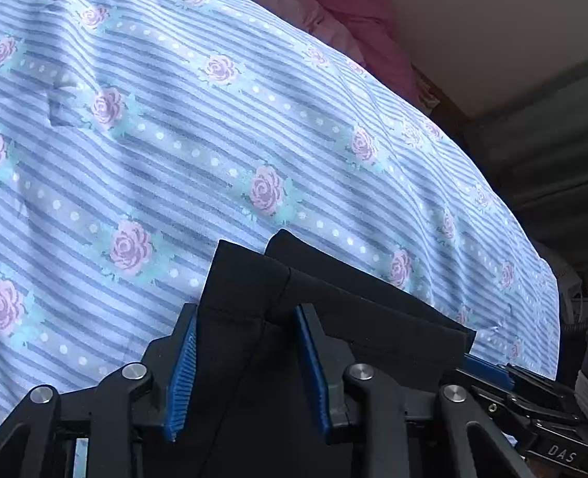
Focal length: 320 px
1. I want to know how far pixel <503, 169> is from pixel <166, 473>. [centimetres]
Estimated: 134.0 cm.
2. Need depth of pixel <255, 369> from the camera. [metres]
Somewhere near 0.117 m.
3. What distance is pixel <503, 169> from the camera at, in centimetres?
Pixel <503, 169> sits about 103.9 cm away.
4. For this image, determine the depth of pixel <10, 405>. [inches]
It's roughly 3.2 in from the lens.
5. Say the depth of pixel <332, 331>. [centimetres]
About 13.6 cm from the camera.
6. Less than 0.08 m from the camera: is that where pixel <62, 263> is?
No
